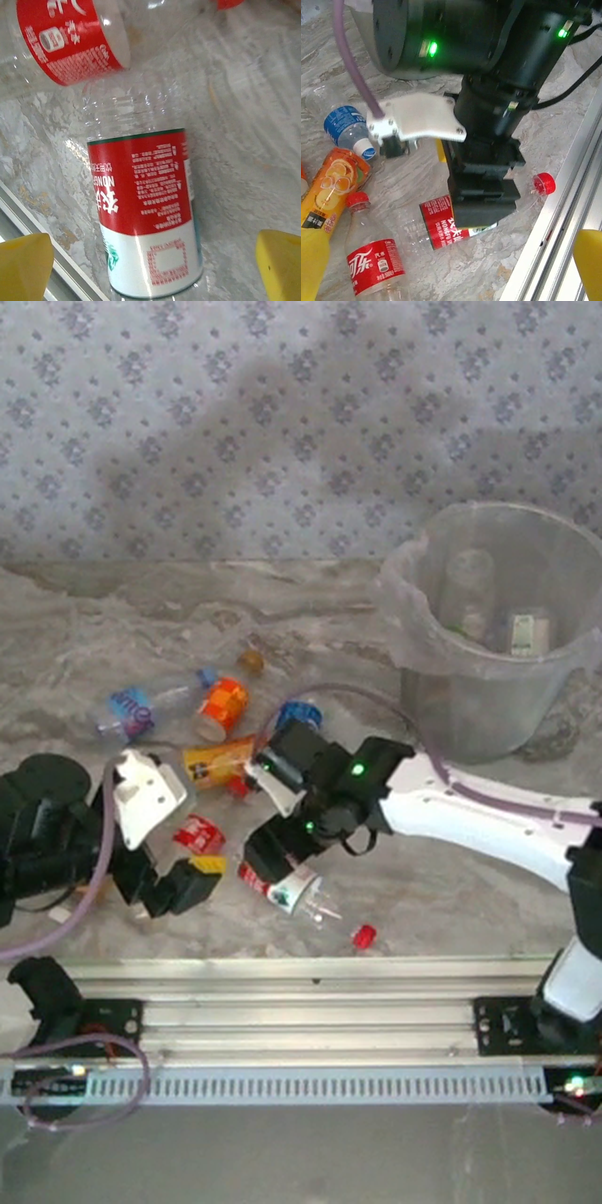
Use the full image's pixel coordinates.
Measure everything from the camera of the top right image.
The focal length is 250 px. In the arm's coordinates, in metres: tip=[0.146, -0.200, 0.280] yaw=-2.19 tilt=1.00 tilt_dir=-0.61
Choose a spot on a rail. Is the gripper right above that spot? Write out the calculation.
Rail: pixel (595, 188)
Spot straight below the gripper: (456, 285)
Gap right in the image ≈ 0.224 m
Gap up in the image ≈ 0.135 m
Image right, in the arm's axes = (cos(yaw), sin(yaw)) = (cos(-2.19), sin(-2.19)) = (-0.580, -0.814)
Image up, in the arm's axes = (-sin(yaw), cos(yaw)) = (0.814, -0.580)
Move = gap right · image right + gap up · image up = 0.224 · (-0.580, -0.814) + 0.135 · (0.814, -0.580) = (-0.020, -0.261) m
New position = tip + move = (0.146, -0.200) + (-0.020, -0.261) = (0.126, -0.461) m
Distance to move = √((-0.020)² + (-0.261)²) = 0.262 m
Lined up (within 0.02 m)? 0.262 ≥ 0.02, so no
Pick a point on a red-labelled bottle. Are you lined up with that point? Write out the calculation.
Red-labelled bottle: pixel (441, 231)
Spot straight below the gripper: (456, 285)
Gap right in the image ≈ -0.016 m
Gap up in the image ≈ 0.056 m
Image right, in the arm's axes = (cos(yaw), sin(yaw)) = (cos(-2.19), sin(-2.19)) = (-0.580, -0.814)
Image up, in the arm's axes = (-sin(yaw), cos(yaw)) = (0.814, -0.580)
Move = gap right · image right + gap up · image up = -0.016 · (-0.580, -0.814) + 0.056 · (0.814, -0.580) = (0.055, -0.019) m
New position = tip + move = (0.146, -0.200) + (0.055, -0.019) = (0.201, -0.219) m
Distance to move = √(0.055² + (-0.019)²) = 0.058 m
Lined up (within 0.02 m)? 0.058 ≥ 0.02, so no
